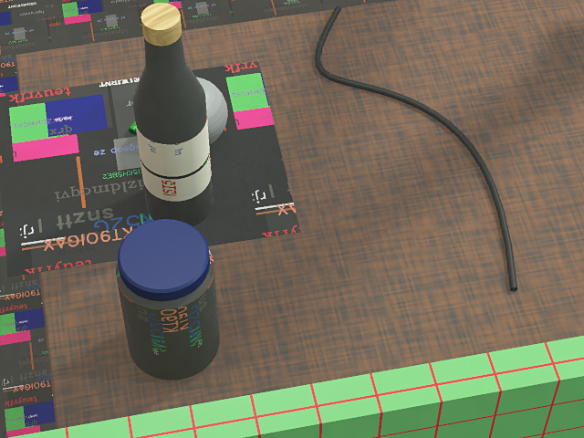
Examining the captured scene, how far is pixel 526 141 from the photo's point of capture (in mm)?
1276

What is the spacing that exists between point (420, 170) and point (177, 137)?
255mm

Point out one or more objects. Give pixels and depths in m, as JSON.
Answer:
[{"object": "bottle", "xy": [172, 124], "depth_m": 1.103}]

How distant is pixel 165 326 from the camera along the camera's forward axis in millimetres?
1047

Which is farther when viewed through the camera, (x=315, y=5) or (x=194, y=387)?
(x=315, y=5)

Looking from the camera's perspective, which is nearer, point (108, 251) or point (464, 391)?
point (464, 391)

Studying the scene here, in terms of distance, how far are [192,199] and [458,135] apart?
10.47 inches

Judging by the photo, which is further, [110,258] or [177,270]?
[110,258]

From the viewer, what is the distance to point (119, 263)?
1032 mm

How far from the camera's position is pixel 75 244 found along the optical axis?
3.944 ft

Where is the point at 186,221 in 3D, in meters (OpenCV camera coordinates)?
(-0.093, 0.002, 1.205)

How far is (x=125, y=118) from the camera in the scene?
129.3 centimetres

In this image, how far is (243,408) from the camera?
588mm

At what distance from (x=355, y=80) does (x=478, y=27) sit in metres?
0.146

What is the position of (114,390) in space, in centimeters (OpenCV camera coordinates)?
(-14.5, 14.0, 111.2)

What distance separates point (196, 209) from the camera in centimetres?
119.9

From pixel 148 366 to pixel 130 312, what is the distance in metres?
0.069

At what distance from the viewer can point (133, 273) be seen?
3.365 feet
